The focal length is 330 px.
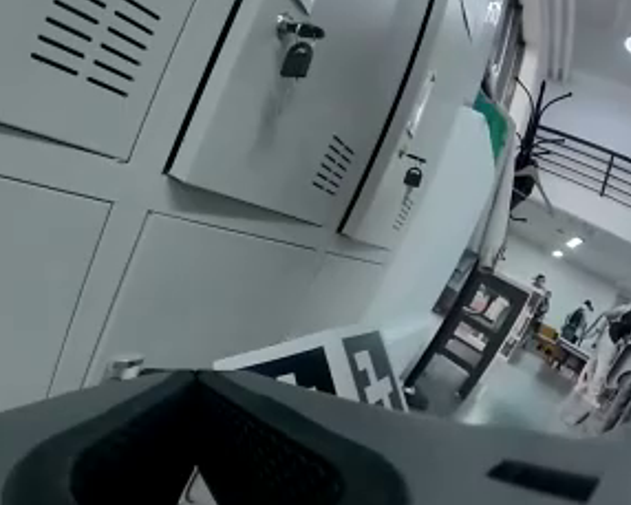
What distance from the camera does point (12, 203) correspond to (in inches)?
5.51

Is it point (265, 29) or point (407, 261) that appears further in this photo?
point (407, 261)

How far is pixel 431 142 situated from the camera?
0.60m

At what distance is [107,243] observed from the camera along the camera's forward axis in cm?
20.8

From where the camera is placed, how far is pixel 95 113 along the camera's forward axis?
15.9 centimetres

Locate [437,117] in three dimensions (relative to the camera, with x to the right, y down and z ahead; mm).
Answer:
(223, -225, 575)

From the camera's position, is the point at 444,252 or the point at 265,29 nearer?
the point at 265,29

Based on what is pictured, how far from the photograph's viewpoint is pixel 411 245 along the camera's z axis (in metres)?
0.76

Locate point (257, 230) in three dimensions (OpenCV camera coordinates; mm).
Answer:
(-58, -22, 337)

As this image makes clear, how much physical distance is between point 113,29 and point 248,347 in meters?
0.40

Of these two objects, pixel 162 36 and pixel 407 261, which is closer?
pixel 162 36

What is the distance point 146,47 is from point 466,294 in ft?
6.23

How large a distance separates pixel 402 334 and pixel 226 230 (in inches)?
26.14

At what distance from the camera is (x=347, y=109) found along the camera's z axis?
35.7 cm

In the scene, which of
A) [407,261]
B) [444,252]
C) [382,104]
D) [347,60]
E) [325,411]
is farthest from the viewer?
[444,252]

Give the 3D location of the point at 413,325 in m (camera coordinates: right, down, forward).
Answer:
(0.277, 0.202, 0.976)

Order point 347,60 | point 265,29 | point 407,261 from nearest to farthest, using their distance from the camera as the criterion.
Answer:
1. point 265,29
2. point 347,60
3. point 407,261

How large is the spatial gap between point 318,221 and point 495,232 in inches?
46.03

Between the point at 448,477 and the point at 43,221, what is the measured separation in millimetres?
228

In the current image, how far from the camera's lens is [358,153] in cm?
42.5

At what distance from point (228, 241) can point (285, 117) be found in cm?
12.7

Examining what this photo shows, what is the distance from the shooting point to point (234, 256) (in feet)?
1.08

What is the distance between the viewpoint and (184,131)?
21.8cm
